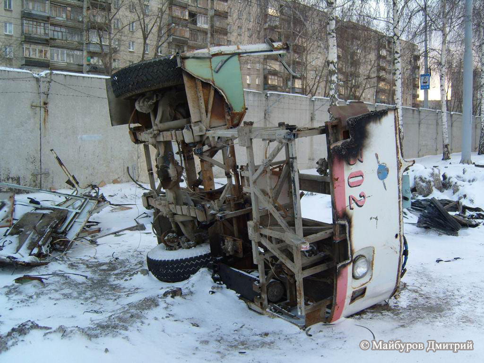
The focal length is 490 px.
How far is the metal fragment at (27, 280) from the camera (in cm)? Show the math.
Edges: (14, 279), (44, 279)
True size ~ 32.9 cm
Size in the image = 44 - 14 = 30 px
Depth = focal length * true size / size in the image = 490 * 32.9 / 30 = 537.4 cm
